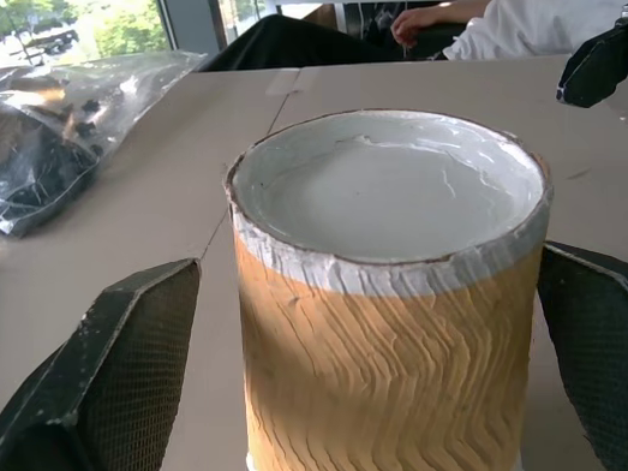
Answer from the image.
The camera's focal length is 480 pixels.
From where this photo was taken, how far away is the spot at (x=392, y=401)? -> 74 millimetres
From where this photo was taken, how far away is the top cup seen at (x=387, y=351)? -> 71 millimetres
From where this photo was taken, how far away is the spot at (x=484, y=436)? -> 83 millimetres
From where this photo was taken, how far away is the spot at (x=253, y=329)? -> 83 millimetres
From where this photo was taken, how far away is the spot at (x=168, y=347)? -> 83 millimetres
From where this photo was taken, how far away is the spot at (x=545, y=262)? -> 91 millimetres
